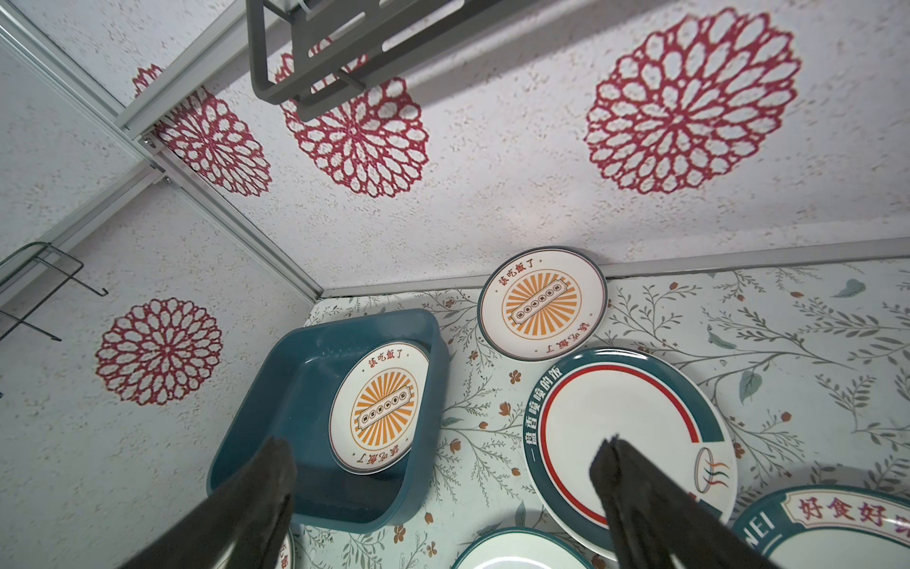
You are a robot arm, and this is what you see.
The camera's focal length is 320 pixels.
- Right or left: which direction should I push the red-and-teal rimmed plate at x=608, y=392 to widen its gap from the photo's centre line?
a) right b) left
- a)
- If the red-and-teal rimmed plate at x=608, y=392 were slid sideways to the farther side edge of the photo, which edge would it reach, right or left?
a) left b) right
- a)
